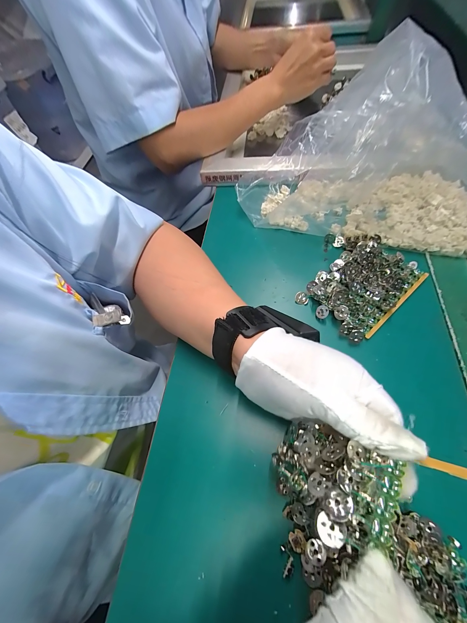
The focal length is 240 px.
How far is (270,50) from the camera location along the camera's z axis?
54.1 cm

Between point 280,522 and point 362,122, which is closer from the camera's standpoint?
point 280,522

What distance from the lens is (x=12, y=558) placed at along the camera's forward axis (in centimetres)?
13.3

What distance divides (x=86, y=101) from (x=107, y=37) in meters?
0.08

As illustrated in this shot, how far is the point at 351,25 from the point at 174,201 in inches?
34.37

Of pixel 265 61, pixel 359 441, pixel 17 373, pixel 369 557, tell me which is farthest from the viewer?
pixel 265 61

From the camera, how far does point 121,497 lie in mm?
217

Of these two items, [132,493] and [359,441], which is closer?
[359,441]

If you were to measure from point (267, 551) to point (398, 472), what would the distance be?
0.577 ft

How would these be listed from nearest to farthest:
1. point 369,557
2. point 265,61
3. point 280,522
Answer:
point 369,557 < point 280,522 < point 265,61

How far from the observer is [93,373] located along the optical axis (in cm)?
19.7

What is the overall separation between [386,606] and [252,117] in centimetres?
55.9

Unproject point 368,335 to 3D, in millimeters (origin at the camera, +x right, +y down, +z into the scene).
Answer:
(151, 30, 250)

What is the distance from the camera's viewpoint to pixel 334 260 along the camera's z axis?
0.31m

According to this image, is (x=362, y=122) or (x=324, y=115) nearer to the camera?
(x=362, y=122)

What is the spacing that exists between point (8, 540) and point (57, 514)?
1.08 inches

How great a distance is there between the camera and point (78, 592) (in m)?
0.19

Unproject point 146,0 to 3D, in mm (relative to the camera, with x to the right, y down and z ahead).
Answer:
(-114, -412, 375)

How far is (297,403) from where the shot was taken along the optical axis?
0.482 ft

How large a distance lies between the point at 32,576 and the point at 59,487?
0.05 m

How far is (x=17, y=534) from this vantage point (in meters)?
0.14

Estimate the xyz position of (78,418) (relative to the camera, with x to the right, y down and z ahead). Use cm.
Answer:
(-11.8, 8.6, 18.3)

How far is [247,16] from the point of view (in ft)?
4.18
